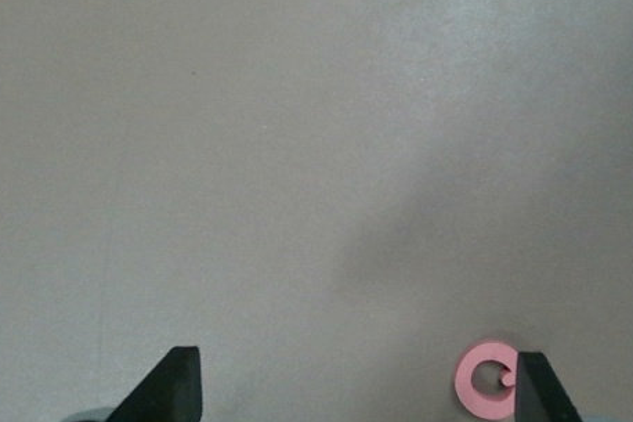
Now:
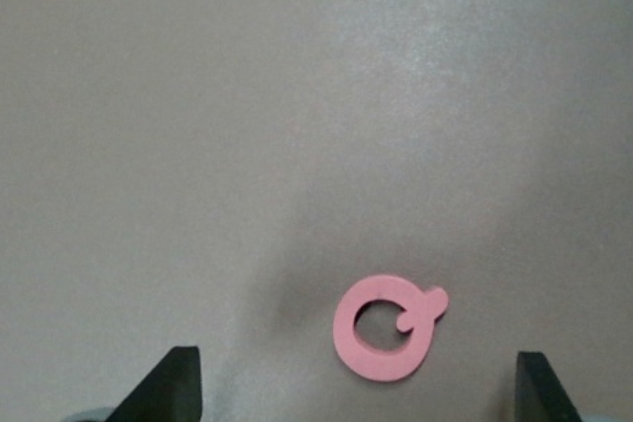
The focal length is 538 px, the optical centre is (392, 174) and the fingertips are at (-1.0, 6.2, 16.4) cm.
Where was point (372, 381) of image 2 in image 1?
[475, 416]
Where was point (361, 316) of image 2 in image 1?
[475, 370]
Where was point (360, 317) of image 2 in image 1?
[475, 371]
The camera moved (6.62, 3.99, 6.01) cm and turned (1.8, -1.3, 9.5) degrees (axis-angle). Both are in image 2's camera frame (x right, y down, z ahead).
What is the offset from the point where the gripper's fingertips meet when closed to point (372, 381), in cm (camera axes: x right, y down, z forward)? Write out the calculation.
In image 1: (475, 416)
Lens distortion: small
With the camera's turn undone = (475, 416) rotated by (-1.8, 1.3, -9.5) degrees = (530, 419)
Disparity in x = 530 - 372 = 158 px
Pixels from centre = 530 - 392 = 138 px
Depth = (focal length · move right - pixels from centre · move ahead) / disparity = (538 · 6.62 - 138 · 6.01) / 158 = (3561.56 - 829.38) / 158 = 2732.18 / 158 = 17.3 cm
Right of the camera = (x - centre x) · depth / focal length = (372 - 392) · 17.3 / 538 = -0.6 cm
Down from the camera = (y - centre y) · depth / focal length = (381 - 174) · 17.3 / 538 = 6.7 cm
From the fingertips = (right, down, depth) - fingertips = (-0.6, 6.7, 17.3) - (-1.0, 6.2, 16.4) = (0.4, 0.5, 0.9) cm
Between the fingers? maybe
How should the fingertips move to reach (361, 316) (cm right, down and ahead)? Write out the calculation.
In image 1: (475, 370)
Lens distortion: small
With the camera's turn undone = (475, 370) rotated by (-1.8, 1.3, -9.5) degrees = (522, 372)
Disparity in x = 522 - 361 = 161 px
Pixels from centre = 522 - 392 = 130 px
Depth = (focal length · move right - pixels from centre · move ahead) / disparity = (538 · 6.62 - 130 · 6.01) / 161 = (3561.56 - 781.3) / 161 = 2780.26 / 161 = 17.3 cm
Right of the camera = (x - centre x) · depth / focal length = (361 - 392) · 17.3 / 538 = -1.0 cm
Down from the camera = (y - centre y) · depth / focal length = (316 - 174) · 17.3 / 538 = 4.6 cm
From the fingertips = (right, down, depth) - fingertips = (-1.0, 4.6, 17.3) - (-1.0, 6.2, 16.4) = (0.0, -1.6, 0.9) cm
Between the fingers? maybe
